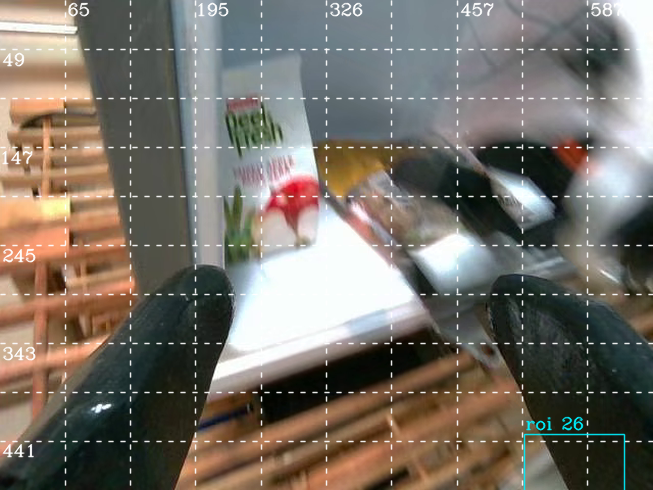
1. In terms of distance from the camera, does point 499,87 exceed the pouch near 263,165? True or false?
true
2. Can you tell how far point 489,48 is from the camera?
16.1 inches
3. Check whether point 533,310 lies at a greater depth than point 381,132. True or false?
false
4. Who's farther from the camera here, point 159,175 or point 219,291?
point 159,175
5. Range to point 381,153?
13.2 inches
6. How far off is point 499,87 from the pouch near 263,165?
12.0 inches
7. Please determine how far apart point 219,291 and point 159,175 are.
2.4 inches
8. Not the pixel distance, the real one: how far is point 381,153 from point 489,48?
7.4 inches
